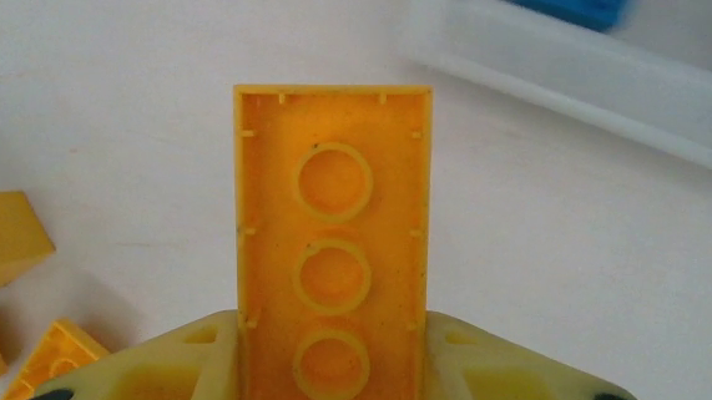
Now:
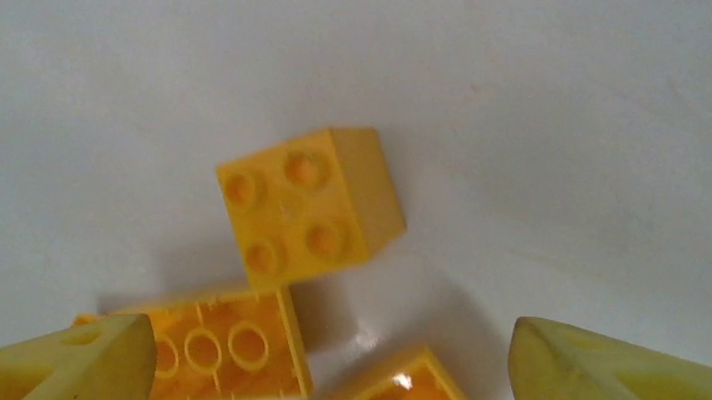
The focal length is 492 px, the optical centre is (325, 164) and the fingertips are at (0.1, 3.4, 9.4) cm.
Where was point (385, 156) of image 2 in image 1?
[33, 206]
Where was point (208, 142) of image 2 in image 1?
out of view
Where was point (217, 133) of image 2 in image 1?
out of view
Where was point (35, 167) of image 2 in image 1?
out of view
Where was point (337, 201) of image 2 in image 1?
out of view
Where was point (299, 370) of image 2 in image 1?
out of view
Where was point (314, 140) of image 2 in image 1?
out of view
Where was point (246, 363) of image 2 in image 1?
out of view
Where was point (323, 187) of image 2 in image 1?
out of view
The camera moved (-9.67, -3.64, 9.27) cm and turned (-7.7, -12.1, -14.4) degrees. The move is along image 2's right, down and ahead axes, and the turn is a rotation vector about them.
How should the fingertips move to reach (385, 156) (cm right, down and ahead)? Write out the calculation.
Match in image 1: (33, 206)
Lens distortion: small
Corrected for the turn = (33, 206) rotated by (7.7, 12.1, 14.4) degrees = (164, 84)
Disparity in x = 164 - 385 = -221 px
Pixels from centre = 164 - 325 = -161 px
Depth = (focal length * move right - pixels from centre * move ahead) / disparity = (492 * (-9.67) - (-161) * 9.27) / (-221) = (-4757.64 - (-1492.47)) / (-221) = -3265.17 / (-221) = 14.8 cm
Right of the camera = (x - centre x) * depth / focal length = (385 - 325) * 14.8 / 492 = 1.8 cm
Down from the camera = (y - centre y) * depth / focal length = (156 - 164) * 14.8 / 492 = -0.2 cm
From the fingertips = (right, down, depth) - fingertips = (1.8, -0.2, 14.8) - (0.1, 3.4, 9.4) = (1.7, -3.6, 5.4) cm
Would the fingertips close on that exact spot? no
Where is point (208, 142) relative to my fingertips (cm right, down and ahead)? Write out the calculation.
Match in image 1: out of view, so can't triangulate
Depth ≈ 16.5 cm
Right of the camera = (x - centre x) * depth / focal length = (208 - 325) * 16.5 / 492 = -3.9 cm
Down from the camera = (y - centre y) * depth / focal length = (142 - 164) * 16.5 / 492 = -0.7 cm
From the fingertips = (right, down, depth) - fingertips = (-3.9, -0.7, 16.5) - (0.1, 3.4, 9.4) = (-4.0, -4.1, 7.1) cm
Would the fingertips close on that exact spot? no
